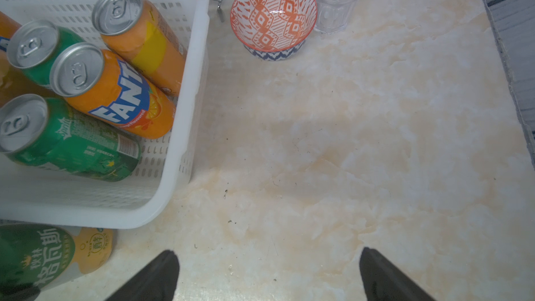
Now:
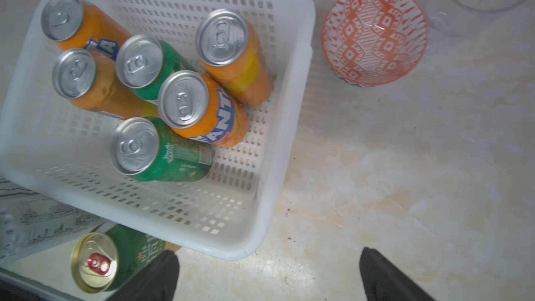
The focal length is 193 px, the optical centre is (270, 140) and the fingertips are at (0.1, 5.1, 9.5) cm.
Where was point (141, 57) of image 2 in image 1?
[35, 40]
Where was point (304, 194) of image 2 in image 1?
[240, 171]
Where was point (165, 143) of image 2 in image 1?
[58, 117]
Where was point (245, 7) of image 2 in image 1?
out of view
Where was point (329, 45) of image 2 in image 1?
[243, 32]
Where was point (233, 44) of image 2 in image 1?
[129, 15]
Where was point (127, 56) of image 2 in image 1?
[21, 41]
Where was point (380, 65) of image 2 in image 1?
[291, 43]
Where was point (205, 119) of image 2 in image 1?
[103, 84]
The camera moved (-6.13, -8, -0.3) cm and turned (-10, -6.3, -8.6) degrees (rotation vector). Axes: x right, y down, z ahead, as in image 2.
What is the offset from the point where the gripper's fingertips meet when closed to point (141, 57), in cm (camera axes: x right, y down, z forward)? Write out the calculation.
In image 1: (35, 40)
Lens distortion: small
Without the rotation = (35, 40) rotated by (10, 6.3, 8.6) degrees = (77, -26)
Parallax in y = -26 - 57 = -83 px
Pixels from centre = -26 - 140 = -166 px
Depth = (focal length × move down - pixels from centre × move ahead) / parallax = (193 × (-8) - (-166) × (-0.3)) / (-83) = (-1544 - 49.8) / (-83) = -1593.8 / (-83) = 19.2 cm
Right of the camera ≈ -12.9 cm
Down from the camera ≈ -7.7 cm
Offset = (right, down, depth) - fingertips = (-12.9, -7.7, 19.2) - (0.1, 5.1, 9.5) = (-13.0, -12.8, 9.7) cm
Between the fingers? no
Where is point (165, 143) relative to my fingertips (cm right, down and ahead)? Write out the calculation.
In image 1: (58, 117)
Lens distortion: small
Without the rotation = (58, 117) rotated by (10, 6.3, 8.6) degrees = (99, 58)
Parallax in y = 58 - 143 = -85 px
Pixels from centre = 58 - 140 = -82 px
Depth = (focal length × move down - pixels from centre × move ahead) / parallax = (193 × (-8) - (-82) × (-0.3)) / (-85) = (-1544 - 24.6) / (-85) = -1568.6 / (-85) = 18.5 cm
Right of the camera = (x - centre x) × depth / focal length = (165 - 270) × 18.5 / 193 = -10.1 cm
Down from the camera = (y - centre y) × depth / focal length = (143 - 140) × 18.5 / 193 = 0.3 cm
Offset = (right, down, depth) - fingertips = (-10.1, 0.3, 18.5) - (0.1, 5.1, 9.5) = (-10.2, -4.8, 9.0) cm
Between the fingers? no
